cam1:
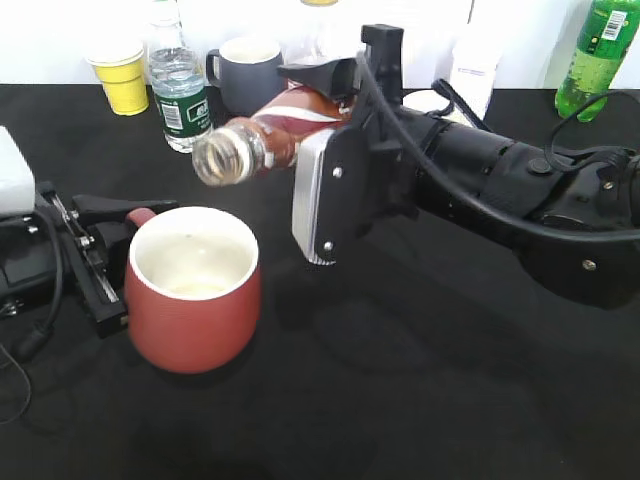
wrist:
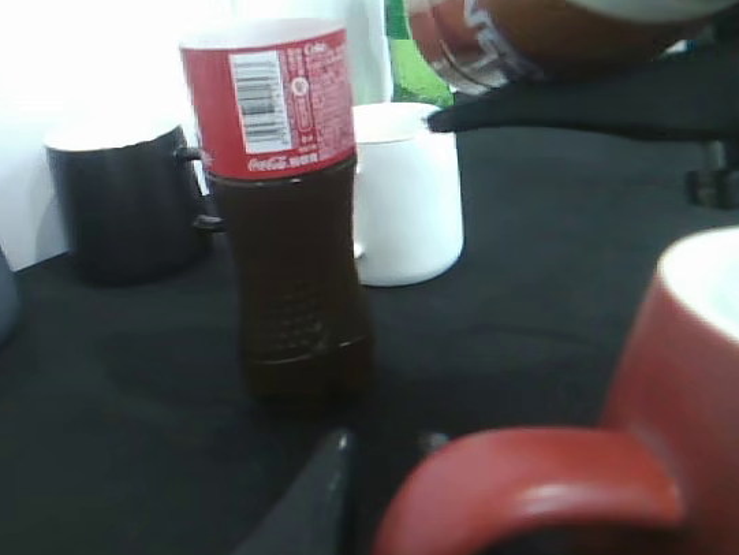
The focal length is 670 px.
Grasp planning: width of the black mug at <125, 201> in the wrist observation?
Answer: 8.0 centimetres
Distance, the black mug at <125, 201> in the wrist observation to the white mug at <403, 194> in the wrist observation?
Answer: 16.4 centimetres
